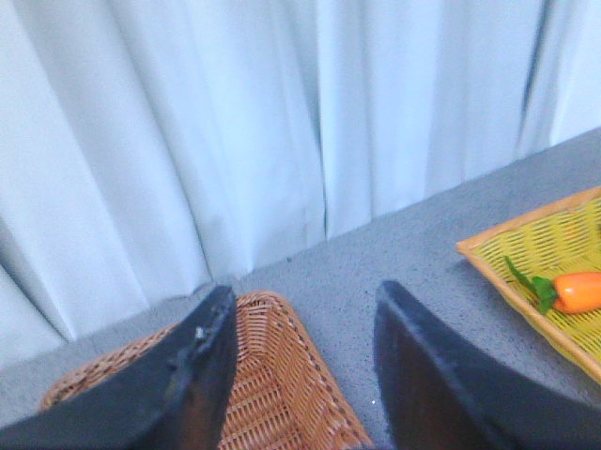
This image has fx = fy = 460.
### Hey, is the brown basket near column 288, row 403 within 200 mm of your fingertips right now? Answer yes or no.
No

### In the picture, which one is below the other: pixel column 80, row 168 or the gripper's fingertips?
The gripper's fingertips

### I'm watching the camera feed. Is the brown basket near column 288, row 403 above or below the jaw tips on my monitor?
Below

